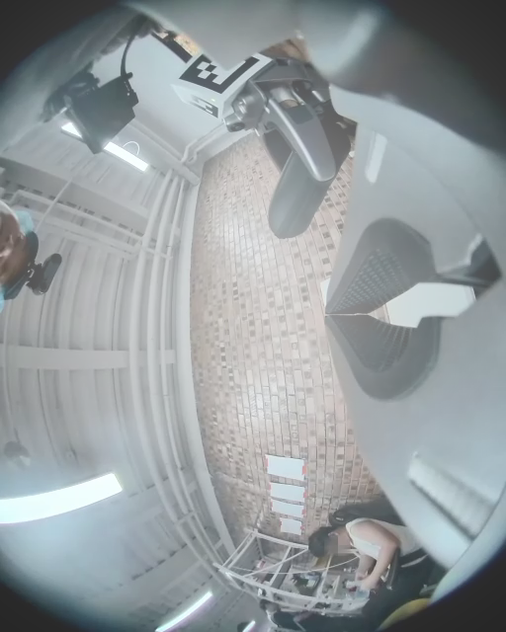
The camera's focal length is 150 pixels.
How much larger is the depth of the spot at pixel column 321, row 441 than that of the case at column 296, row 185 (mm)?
626 millimetres.
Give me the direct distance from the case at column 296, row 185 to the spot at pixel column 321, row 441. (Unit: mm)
Straight line: 1201 millimetres.
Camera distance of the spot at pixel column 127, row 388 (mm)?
About 1233 millimetres.
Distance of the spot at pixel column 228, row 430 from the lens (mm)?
1093 millimetres, roughly.
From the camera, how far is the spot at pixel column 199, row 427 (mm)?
The depth is 1268 millimetres.
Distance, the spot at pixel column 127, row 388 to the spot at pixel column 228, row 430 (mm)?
Around 1173 millimetres.
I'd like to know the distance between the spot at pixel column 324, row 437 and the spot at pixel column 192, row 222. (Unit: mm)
My estimate is 2578 millimetres.
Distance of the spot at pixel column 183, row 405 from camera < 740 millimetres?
no
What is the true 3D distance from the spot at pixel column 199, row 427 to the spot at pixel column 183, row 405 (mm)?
It's about 301 millimetres.
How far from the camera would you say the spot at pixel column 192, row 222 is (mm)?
Roughly 1712 millimetres.
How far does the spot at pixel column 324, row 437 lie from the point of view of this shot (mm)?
It's 740 millimetres away.
